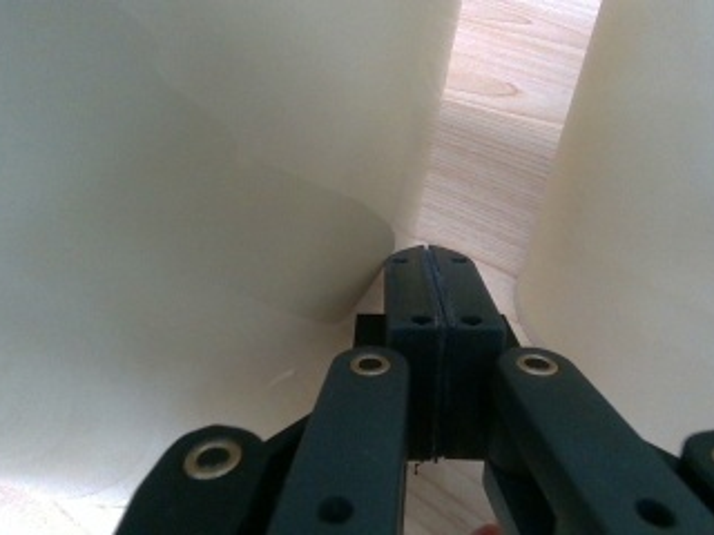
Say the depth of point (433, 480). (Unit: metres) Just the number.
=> 0.115
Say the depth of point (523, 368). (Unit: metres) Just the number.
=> 0.070
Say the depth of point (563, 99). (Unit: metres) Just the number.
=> 0.205
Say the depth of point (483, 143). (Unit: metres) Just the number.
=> 0.189
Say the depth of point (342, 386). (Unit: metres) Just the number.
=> 0.067
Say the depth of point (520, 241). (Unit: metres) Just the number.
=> 0.159
